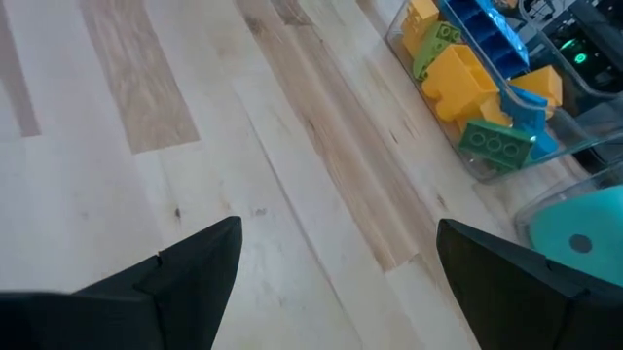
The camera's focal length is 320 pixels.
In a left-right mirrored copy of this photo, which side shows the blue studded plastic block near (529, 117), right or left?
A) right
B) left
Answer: B
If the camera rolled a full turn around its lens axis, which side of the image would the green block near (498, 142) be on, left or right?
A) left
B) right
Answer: B
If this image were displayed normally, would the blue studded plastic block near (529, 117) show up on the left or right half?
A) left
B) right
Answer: B
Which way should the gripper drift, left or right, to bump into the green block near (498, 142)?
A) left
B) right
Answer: B
